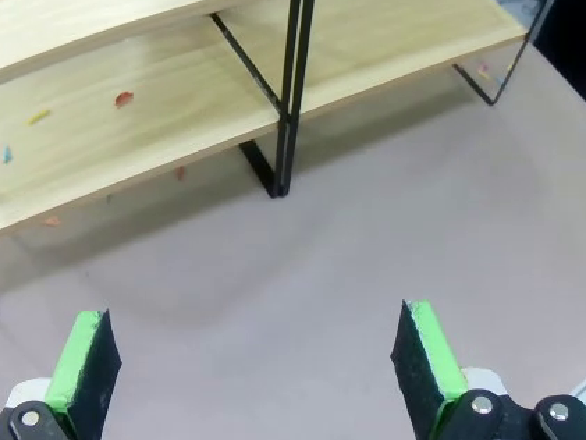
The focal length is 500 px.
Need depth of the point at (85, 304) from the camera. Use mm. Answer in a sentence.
The estimated depth of the point at (85, 304) from the camera is 575 millimetres.
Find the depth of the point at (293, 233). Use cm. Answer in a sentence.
The camera sees the point at (293, 233) at a depth of 64.9 centimetres.
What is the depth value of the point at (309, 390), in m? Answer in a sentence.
From where the picture was taken, the point at (309, 390) is about 0.558 metres away.
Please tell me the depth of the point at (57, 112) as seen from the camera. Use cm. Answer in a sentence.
The z-distance from the camera to the point at (57, 112) is 51.1 centimetres.
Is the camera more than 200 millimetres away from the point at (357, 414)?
yes
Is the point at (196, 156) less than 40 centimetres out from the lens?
no
